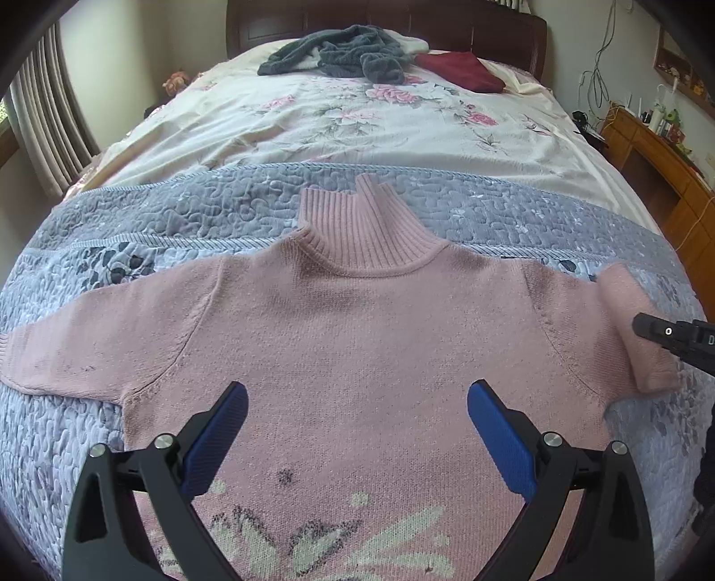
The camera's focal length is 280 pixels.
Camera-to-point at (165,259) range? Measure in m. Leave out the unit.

0.284

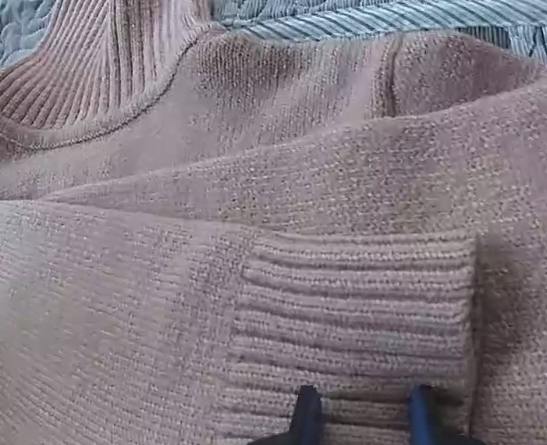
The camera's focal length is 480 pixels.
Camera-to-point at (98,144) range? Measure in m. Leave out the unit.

0.227

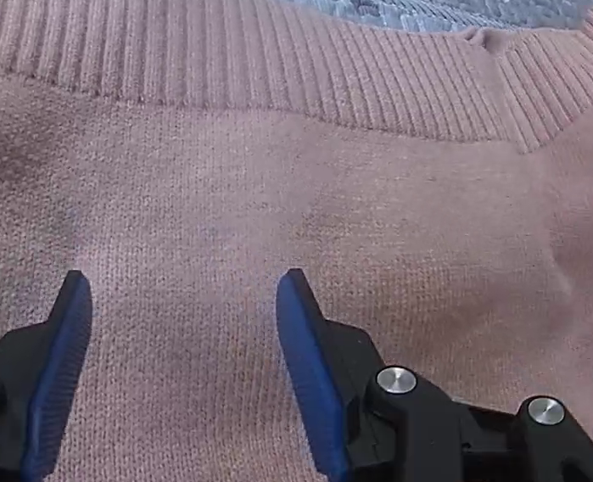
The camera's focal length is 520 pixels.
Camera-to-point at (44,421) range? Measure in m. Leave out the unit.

0.073

